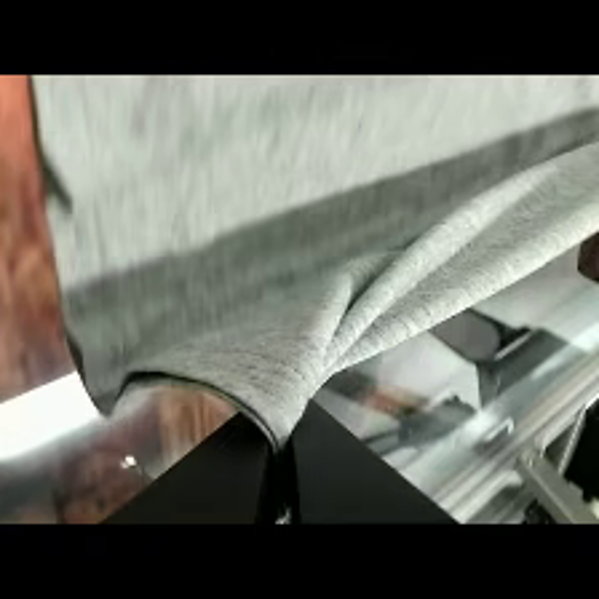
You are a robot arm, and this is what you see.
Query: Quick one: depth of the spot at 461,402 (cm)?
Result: Approx. 49.5 centimeters.
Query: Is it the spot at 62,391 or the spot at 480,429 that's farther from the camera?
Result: The spot at 480,429.
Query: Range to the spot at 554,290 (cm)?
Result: Approx. 49.8 centimeters.
